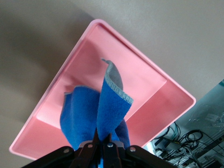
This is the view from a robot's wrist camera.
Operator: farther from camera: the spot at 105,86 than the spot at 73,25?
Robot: no
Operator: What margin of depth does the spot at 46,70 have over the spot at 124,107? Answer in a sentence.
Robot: That's about 17.0 cm.
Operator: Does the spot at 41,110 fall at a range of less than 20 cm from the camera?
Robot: no
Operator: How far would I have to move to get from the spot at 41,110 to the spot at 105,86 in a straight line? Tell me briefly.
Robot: approx 29.2 cm
